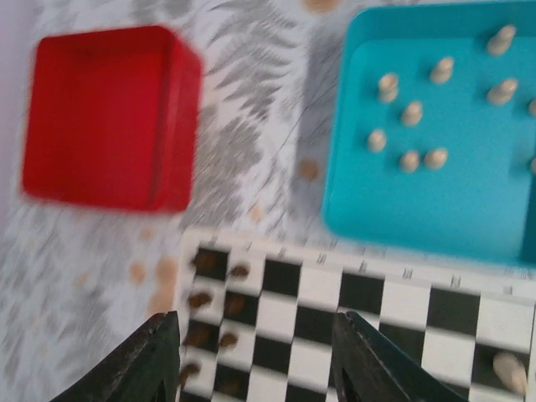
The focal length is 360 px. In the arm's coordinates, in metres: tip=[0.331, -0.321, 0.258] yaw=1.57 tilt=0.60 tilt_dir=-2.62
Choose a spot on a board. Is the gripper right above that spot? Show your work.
Board: at (456, 316)
Where the gripper would land: (344, 256)
Error right in the picture ≈ 0.089 m
Error up in the picture ≈ -0.048 m
Picture right, in the arm's axes = (cos(yaw), sin(yaw)) = (cos(1.57), sin(1.57)) = (0.001, 1.000)
Picture up, in the arm's axes = (-sin(yaw), cos(yaw)) = (-1.000, 0.001)
Move = error right × picture right + error up × picture up = 0.089 × (0.001, 1.000) + (-0.048) × (-1.000, 0.001) = (0.048, 0.089) m
New position = tip + move = (0.331, -0.321) + (0.048, 0.089) = (0.379, -0.232) m
Distance to move = √(0.048² + 0.089²) = 0.101 m
Lined up (within 0.02 m)? 0.101 ≥ 0.02, so no
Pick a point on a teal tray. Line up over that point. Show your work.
Teal tray: at (479, 211)
Where the gripper would land: (344, 256)
Error right in the picture ≈ 0.109 m
Error up in the picture ≈ 0.038 m
Picture right, in the arm's axes = (cos(yaw), sin(yaw)) = (cos(1.57), sin(1.57)) = (0.001, 1.000)
Picture up, in the arm's axes = (-sin(yaw), cos(yaw)) = (-1.000, 0.001)
Move = error right × picture right + error up × picture up = 0.109 × (0.001, 1.000) + 0.038 × (-1.000, 0.001) = (-0.038, 0.109) m
New position = tip + move = (0.331, -0.321) + (-0.038, 0.109) = (0.293, -0.212) m
Distance to move = √((-0.038)² + 0.109²) = 0.115 m
Lined up already (within 0.02 m)? 0.115 ≥ 0.02, so no
